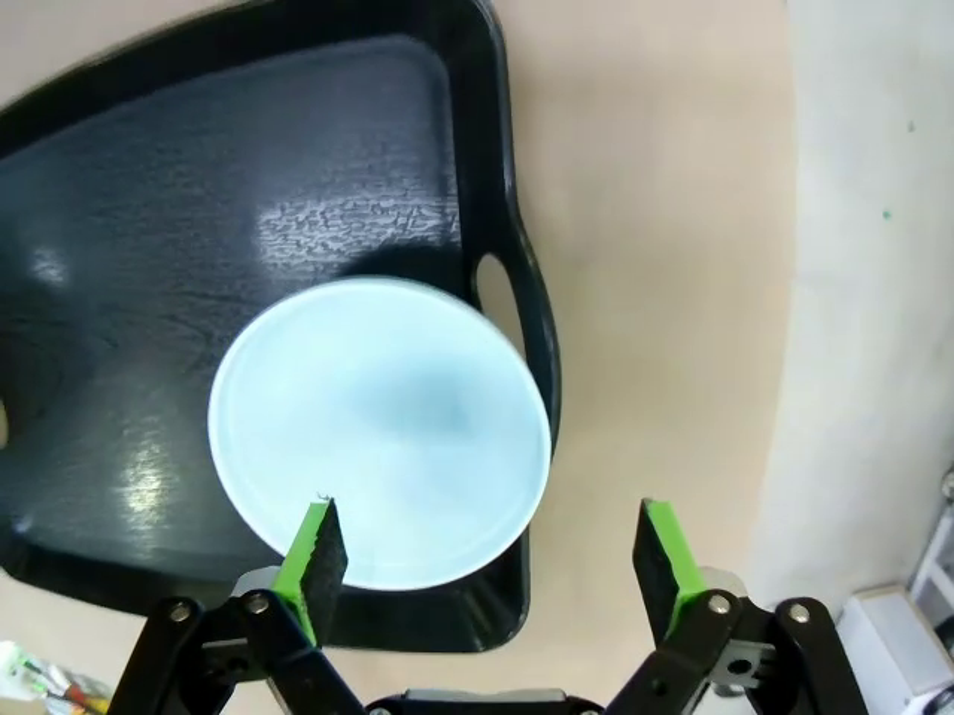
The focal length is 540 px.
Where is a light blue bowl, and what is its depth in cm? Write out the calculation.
Location: (380, 432)
Endpoints: (224, 358), (537, 505)
Size in the image = sqrt((537 - 224)^2 + (505 - 358)^2) = 346 px
Physical size ≈ 10.9 cm
Depth = focal length * physical size / size in the image = 540 * 10.9 / 346 = 17.0 cm
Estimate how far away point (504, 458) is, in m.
0.167
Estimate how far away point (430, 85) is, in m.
0.173
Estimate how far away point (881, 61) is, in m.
0.857
